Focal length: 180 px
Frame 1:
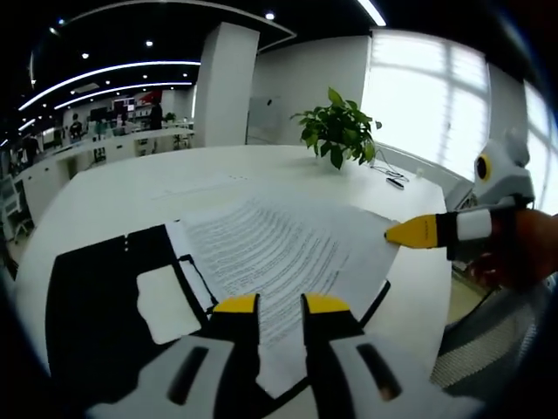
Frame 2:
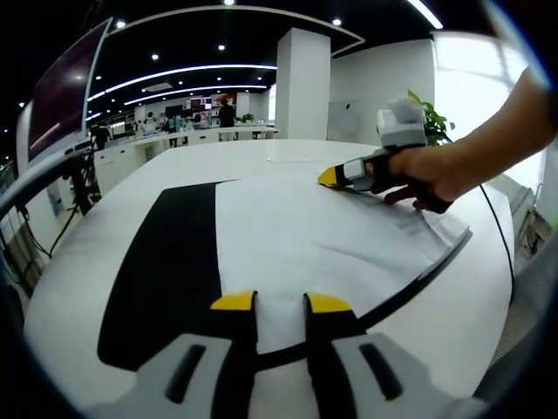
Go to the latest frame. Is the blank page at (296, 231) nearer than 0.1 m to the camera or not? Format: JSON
{"answer": false}
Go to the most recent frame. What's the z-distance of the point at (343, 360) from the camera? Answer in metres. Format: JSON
{"answer_m": 0.04}
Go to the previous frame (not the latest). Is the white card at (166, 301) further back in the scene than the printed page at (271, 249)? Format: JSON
{"answer": false}
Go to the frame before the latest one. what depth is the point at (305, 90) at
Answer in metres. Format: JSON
{"answer_m": 2.49}
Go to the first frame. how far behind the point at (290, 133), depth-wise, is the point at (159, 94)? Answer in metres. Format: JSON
{"answer_m": 1.58}
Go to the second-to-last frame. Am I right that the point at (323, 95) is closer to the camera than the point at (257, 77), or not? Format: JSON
{"answer": true}
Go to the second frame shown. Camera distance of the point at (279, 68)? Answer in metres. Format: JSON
{"answer_m": 2.50}
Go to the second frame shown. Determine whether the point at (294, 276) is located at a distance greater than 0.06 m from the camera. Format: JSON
{"answer": true}
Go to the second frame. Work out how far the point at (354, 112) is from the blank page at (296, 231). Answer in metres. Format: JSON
{"answer_m": 3.37}
